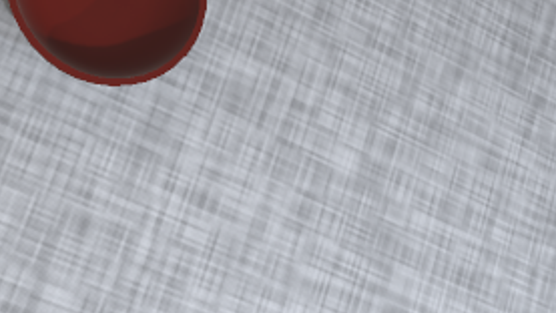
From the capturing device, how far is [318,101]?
39.1 centimetres

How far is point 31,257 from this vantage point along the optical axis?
1.051 ft

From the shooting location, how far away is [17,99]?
1.079 feet

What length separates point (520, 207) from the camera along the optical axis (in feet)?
1.416

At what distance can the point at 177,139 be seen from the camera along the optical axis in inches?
14.04

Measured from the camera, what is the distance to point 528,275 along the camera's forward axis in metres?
0.427

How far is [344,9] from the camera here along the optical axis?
406 millimetres

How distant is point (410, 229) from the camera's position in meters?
0.401
